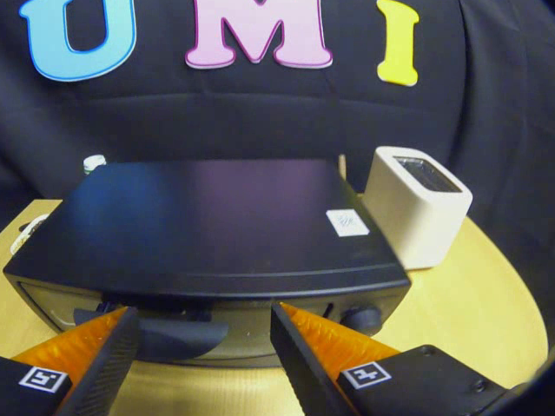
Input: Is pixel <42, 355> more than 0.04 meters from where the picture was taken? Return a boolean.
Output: True
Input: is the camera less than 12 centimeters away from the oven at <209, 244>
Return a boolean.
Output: False
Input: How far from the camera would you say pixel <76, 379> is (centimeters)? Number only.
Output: 6.1
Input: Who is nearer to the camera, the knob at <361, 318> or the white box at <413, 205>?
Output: knob
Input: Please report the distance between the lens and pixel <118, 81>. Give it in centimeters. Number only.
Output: 58.2
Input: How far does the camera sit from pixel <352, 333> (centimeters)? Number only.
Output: 11.7
